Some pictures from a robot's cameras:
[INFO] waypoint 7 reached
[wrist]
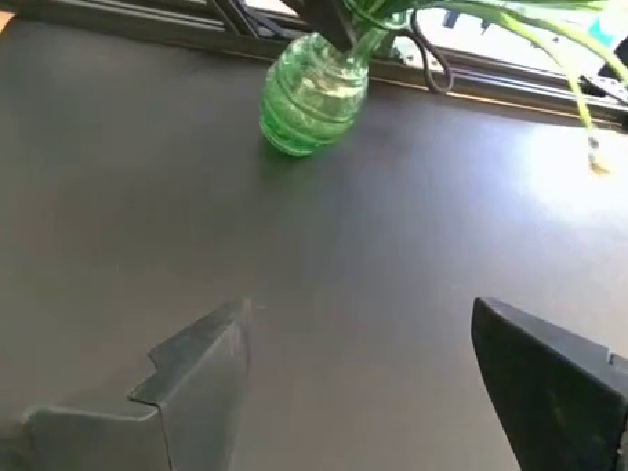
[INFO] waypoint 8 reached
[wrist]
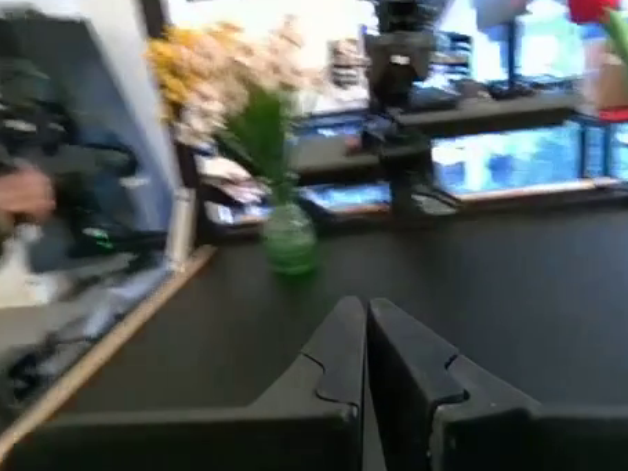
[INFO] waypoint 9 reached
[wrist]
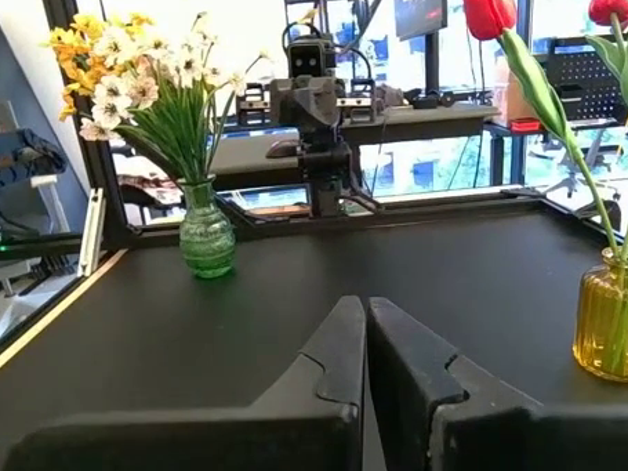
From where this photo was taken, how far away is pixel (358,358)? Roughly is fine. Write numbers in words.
seven centimetres
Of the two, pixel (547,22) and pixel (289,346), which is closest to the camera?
pixel (289,346)
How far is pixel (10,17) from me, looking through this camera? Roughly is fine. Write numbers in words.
two hundred ninety-seven centimetres
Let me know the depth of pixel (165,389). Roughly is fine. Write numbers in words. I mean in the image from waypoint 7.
six centimetres
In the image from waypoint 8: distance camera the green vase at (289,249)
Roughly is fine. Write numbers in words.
sixty-one centimetres
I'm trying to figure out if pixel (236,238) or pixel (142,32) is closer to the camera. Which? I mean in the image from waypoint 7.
pixel (236,238)
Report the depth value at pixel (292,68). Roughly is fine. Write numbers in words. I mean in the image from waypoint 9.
fifty-eight centimetres
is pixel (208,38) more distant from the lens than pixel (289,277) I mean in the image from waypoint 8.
nope
